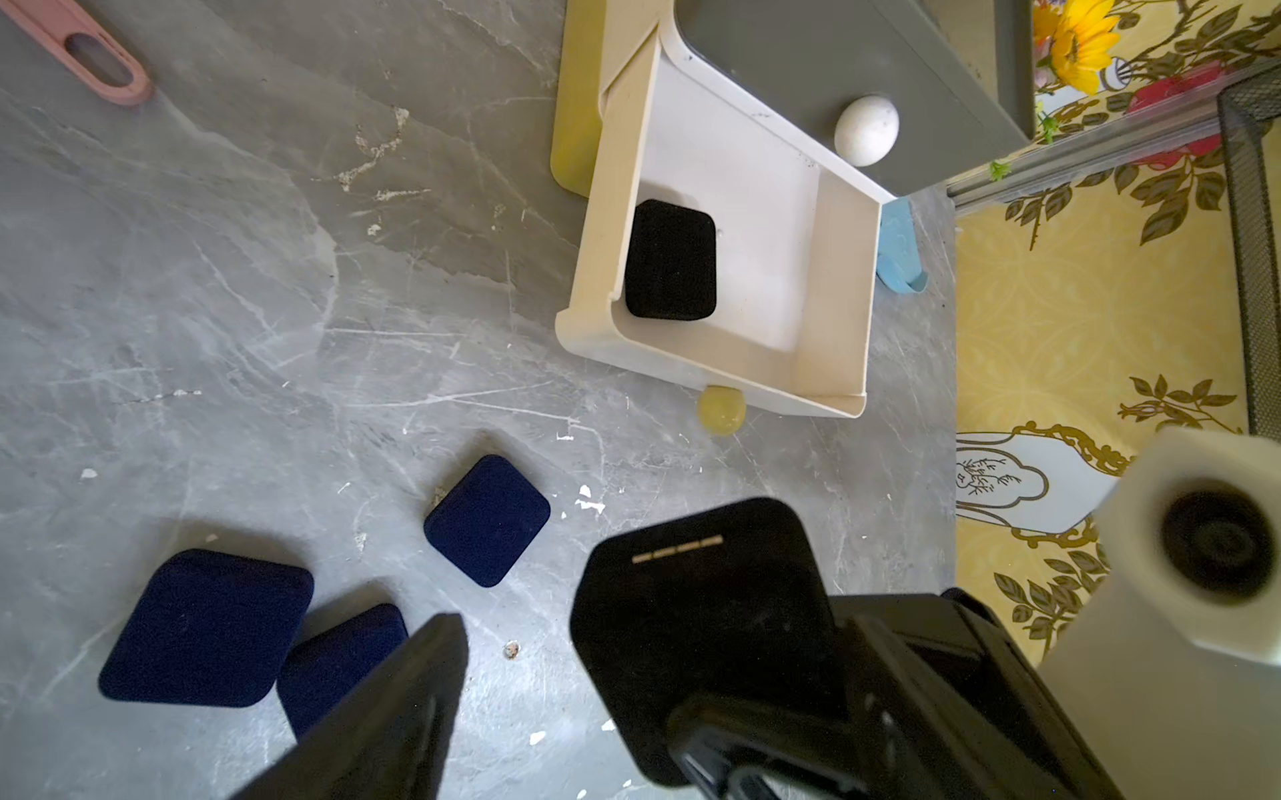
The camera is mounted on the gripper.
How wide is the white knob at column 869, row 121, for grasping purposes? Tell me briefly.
1.1 inches or so.

